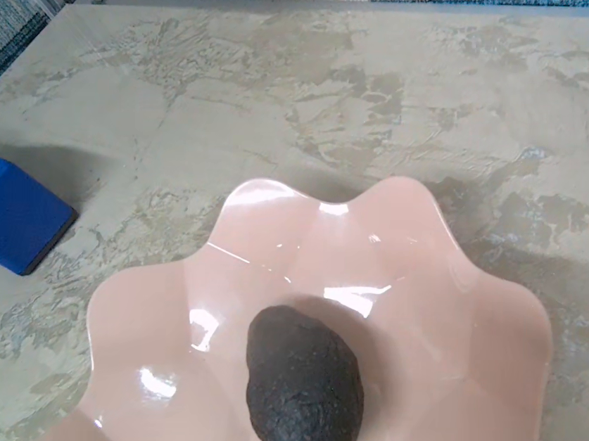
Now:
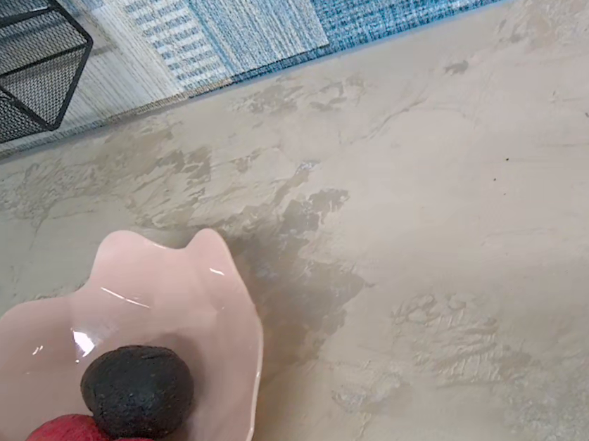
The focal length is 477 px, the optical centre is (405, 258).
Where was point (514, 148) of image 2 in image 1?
out of view
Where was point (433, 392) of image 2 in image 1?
out of view
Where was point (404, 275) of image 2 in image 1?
out of view
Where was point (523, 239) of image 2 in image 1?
out of view
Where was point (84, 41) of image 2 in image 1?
out of view
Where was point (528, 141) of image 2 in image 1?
out of view
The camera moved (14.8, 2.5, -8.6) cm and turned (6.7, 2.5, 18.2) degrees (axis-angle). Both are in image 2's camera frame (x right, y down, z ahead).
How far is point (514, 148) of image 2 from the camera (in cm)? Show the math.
Match in image 1: out of view, so can't triangulate
Depth by eye ≈ 36.6 cm
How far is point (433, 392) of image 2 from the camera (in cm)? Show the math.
Match in image 1: out of view, so can't triangulate
Depth by eye ≈ 29.0 cm
